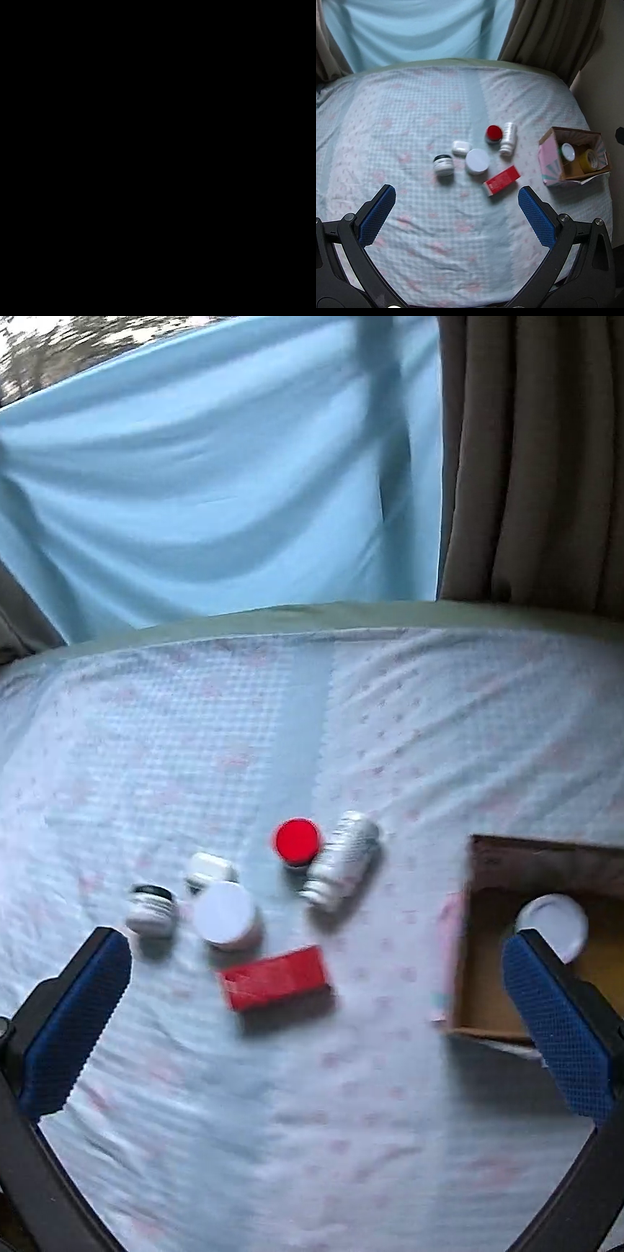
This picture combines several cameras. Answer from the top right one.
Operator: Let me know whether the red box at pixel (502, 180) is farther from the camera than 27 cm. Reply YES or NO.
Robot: YES
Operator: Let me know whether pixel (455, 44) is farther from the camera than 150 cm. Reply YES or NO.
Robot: NO
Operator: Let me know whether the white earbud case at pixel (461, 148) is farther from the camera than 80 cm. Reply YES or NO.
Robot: NO
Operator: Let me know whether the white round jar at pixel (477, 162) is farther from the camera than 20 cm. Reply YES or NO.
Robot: YES
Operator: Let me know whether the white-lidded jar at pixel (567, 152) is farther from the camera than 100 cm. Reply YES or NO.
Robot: NO
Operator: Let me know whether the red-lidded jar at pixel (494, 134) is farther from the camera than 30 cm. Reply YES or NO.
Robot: YES
